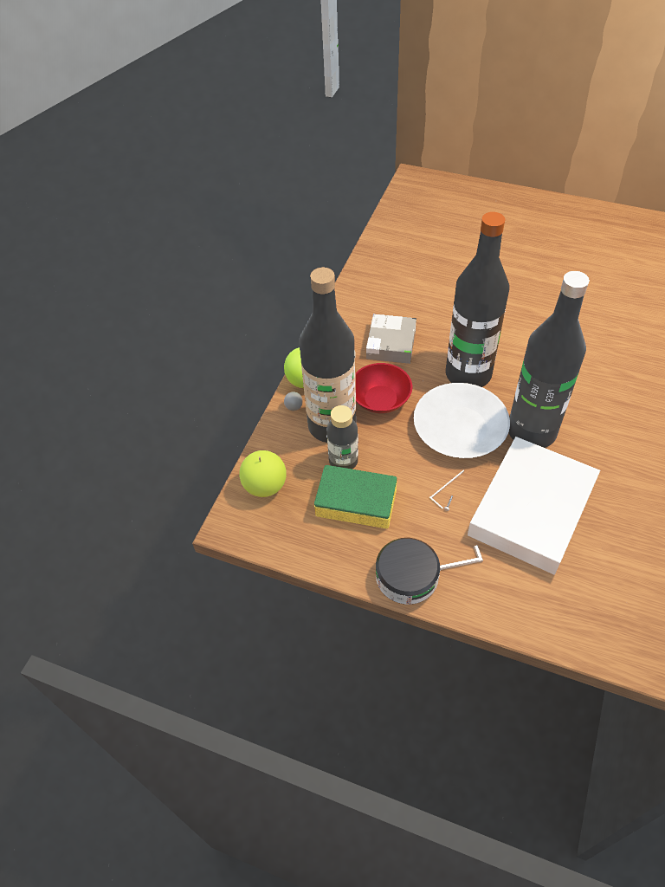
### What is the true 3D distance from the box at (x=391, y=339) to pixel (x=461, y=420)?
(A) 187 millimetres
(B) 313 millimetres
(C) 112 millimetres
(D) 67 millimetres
A

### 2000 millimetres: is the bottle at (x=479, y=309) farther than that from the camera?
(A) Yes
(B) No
B

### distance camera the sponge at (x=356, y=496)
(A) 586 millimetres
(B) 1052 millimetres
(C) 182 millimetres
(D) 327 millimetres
B

